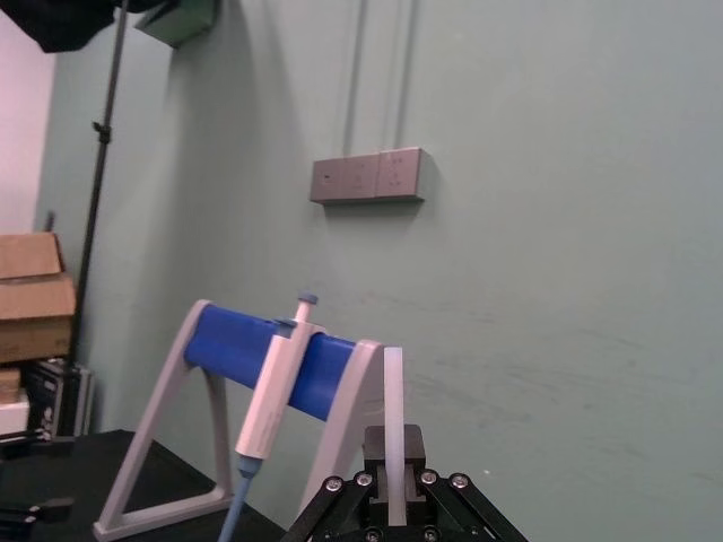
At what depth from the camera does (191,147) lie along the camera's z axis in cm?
132.8

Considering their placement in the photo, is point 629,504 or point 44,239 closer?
point 629,504

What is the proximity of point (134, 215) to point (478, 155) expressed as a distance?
4.092ft

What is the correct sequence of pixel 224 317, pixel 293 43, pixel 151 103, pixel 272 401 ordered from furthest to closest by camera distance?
pixel 151 103 > pixel 293 43 > pixel 224 317 > pixel 272 401

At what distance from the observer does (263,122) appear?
44.02 inches

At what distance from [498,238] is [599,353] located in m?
0.225

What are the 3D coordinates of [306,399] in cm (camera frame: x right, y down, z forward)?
(-5.1, 10.5, 38.4)

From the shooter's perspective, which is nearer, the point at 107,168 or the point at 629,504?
the point at 629,504

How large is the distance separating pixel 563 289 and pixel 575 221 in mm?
100

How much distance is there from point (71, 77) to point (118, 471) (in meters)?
2.144

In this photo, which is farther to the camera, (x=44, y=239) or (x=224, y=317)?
(x=44, y=239)

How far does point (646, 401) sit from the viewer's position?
0.566 m

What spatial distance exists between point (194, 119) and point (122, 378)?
0.874 metres

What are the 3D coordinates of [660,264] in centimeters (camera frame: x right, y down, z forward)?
(38.2, -1.7, 57.3)

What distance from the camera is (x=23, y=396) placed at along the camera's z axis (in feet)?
4.989

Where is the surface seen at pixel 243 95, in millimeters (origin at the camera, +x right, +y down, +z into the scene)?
(-328, -490, 1186)

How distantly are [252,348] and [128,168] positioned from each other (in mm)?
1424

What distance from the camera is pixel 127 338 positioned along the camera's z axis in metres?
1.468

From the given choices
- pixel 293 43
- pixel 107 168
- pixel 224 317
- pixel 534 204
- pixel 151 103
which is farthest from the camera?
pixel 107 168

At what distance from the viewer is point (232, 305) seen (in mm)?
1126

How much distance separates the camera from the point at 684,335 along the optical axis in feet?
1.804

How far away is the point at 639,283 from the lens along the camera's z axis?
58.5 cm

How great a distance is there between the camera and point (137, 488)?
2.013 ft
